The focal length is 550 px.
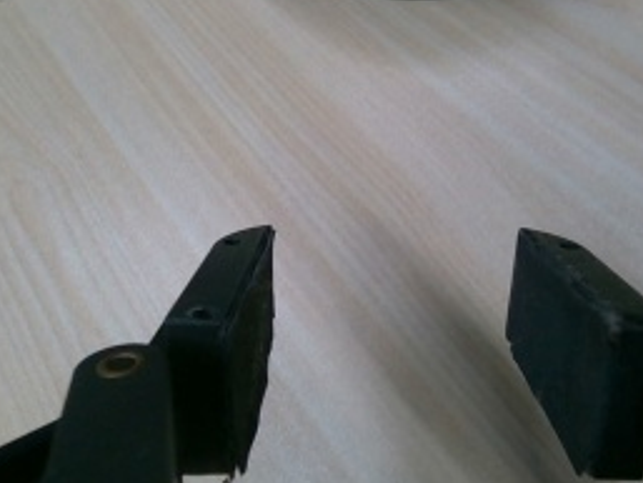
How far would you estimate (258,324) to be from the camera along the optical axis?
0.09 metres

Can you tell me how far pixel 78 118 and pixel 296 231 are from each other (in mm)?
88

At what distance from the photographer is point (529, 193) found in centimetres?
13.3

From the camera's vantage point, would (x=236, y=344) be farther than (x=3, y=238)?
No

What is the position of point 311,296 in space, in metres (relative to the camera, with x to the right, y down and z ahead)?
(-0.002, 0.014, 0.143)

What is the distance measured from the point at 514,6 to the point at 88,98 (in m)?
0.14

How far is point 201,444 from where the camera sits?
75 millimetres

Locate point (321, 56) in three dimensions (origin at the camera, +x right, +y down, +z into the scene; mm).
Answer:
(0, -55, 160)

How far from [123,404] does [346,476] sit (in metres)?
0.08

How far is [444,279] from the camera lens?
0.440 feet

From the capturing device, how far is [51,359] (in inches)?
6.32

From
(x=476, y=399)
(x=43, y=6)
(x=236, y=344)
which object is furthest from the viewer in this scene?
(x=43, y=6)

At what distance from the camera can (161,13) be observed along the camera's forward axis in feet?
0.59

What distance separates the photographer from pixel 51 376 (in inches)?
6.27

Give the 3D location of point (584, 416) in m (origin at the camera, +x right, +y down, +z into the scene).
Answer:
(0.036, 0.024, 0.074)

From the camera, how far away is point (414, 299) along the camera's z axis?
13.5cm

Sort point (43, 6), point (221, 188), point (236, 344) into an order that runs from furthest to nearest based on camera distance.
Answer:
point (43, 6), point (221, 188), point (236, 344)

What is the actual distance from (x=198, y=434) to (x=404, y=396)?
0.222 ft

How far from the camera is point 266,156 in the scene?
0.16m

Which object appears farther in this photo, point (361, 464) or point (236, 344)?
point (361, 464)

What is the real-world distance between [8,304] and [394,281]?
119mm

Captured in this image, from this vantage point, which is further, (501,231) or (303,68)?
(303,68)

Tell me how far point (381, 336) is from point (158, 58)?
11.5 cm
